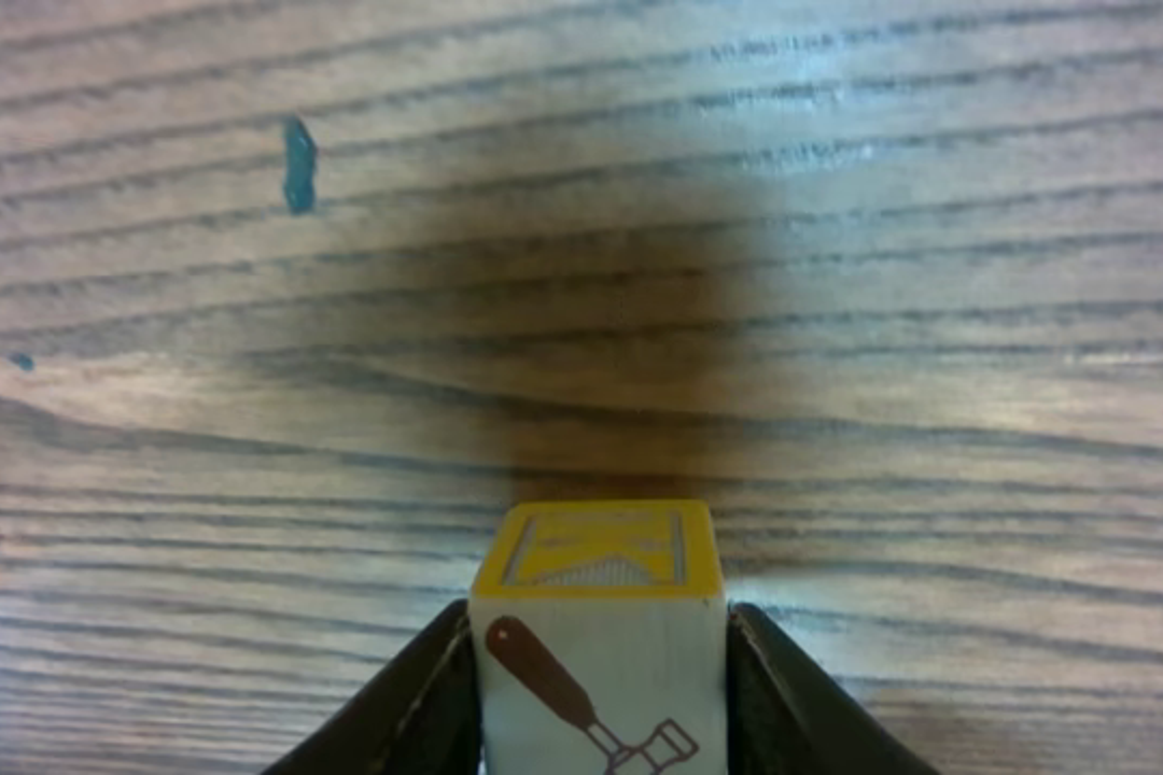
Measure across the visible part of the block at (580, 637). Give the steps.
Physical size: about 2.8 cm
Opposite edges: (474, 637), (724, 637)
Apparent size = 724 - 474 = 250 px
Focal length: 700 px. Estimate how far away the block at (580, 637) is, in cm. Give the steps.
Depth = focal length * physical size / apparent size = 700 * 2.8 / 250 = 7.8 cm
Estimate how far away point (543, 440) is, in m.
0.107
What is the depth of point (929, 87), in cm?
9.3
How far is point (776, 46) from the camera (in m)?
0.093
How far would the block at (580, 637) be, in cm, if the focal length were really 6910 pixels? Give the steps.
Depth = focal length * physical size / apparent size = 6910 * 2.8 / 250 = 77.4 cm
